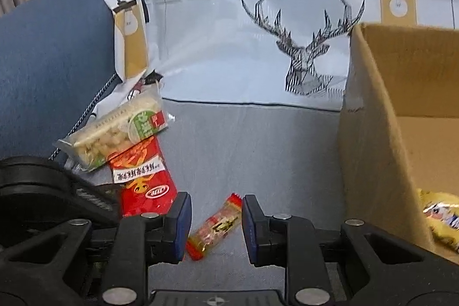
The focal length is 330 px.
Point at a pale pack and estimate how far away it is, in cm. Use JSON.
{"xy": [115, 133], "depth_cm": 33.7}
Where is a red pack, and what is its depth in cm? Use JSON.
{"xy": [143, 177], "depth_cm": 31.6}
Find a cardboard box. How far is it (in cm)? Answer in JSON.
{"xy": [373, 138], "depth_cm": 18.9}
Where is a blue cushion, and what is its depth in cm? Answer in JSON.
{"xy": [45, 59], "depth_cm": 31.9}
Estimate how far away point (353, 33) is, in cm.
26.7
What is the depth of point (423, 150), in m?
0.276
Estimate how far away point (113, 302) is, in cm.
5.4
